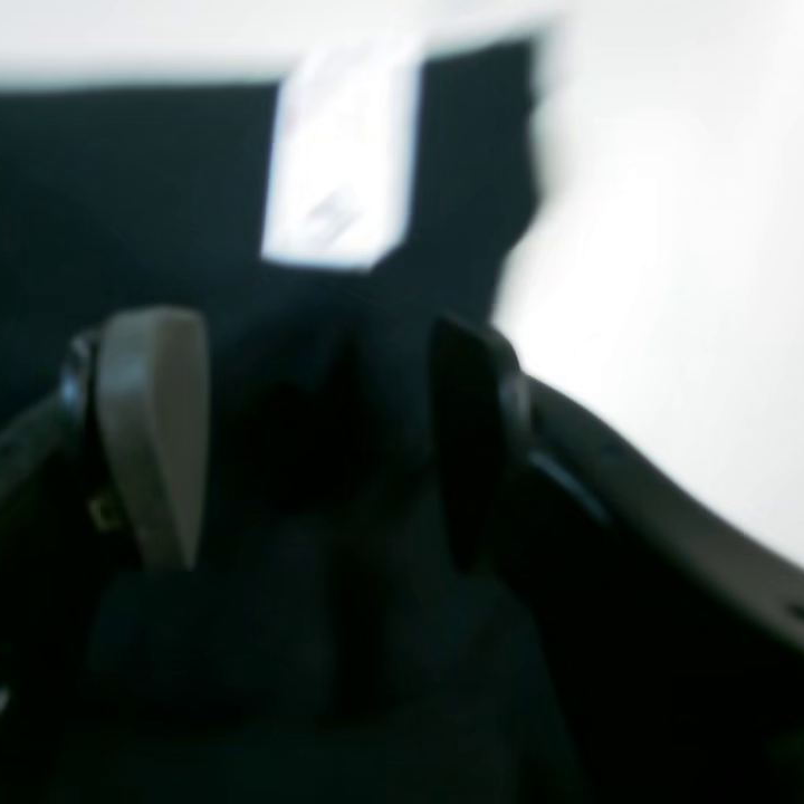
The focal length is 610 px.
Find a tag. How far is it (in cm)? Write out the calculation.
Position in the image: (346, 113)
Endpoints: (272, 144), (413, 157)
Apparent size = sqrt((413 - 272)^2 + (157 - 144)^2) = 142 px
True size: about 4.3 cm
Depth = focal length * true size / apparent size = 610 * 4.3 / 142 = 18.5 cm
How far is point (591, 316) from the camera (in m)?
0.195
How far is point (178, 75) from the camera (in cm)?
17.4
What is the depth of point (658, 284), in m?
0.201
